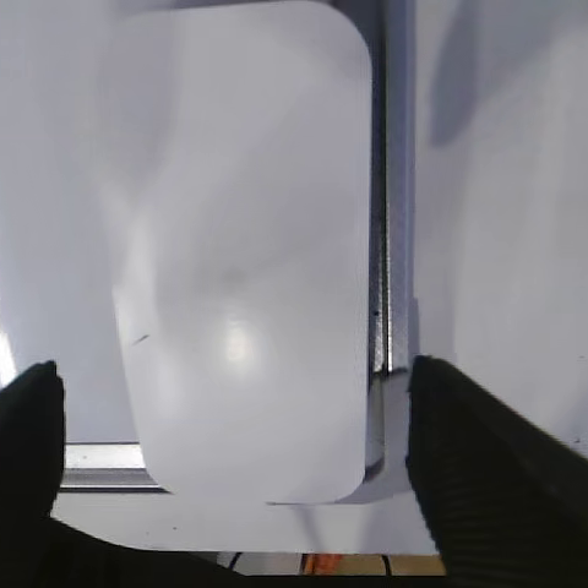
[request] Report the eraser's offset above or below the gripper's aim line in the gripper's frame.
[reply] Up: 0.023 metres
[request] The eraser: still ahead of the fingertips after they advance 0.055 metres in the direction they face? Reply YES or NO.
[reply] NO
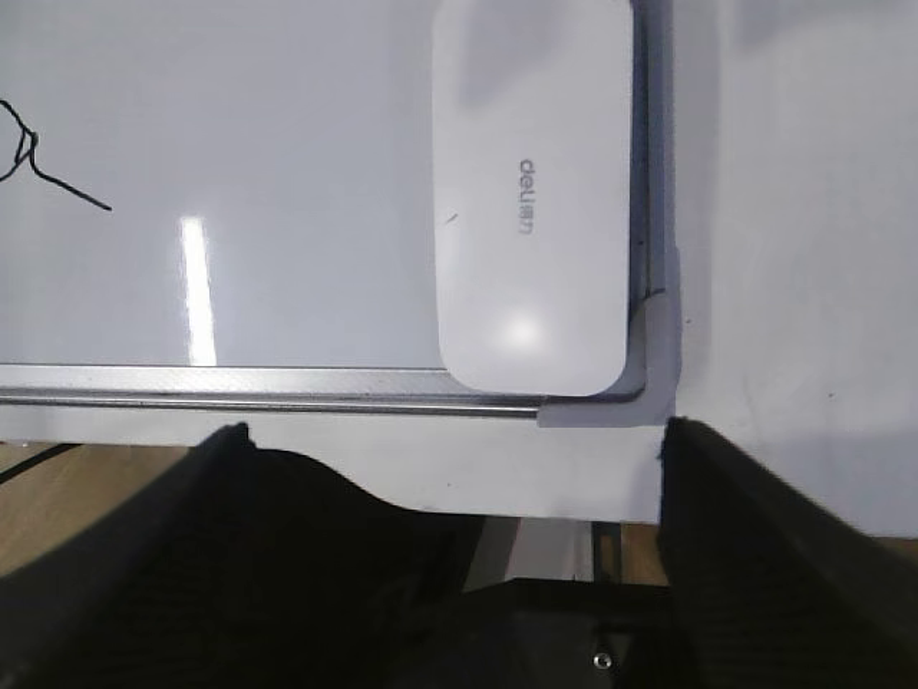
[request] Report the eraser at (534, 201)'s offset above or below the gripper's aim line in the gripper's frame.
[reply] Up: 0.017 metres
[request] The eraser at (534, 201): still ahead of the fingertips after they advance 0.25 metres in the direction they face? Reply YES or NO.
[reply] NO
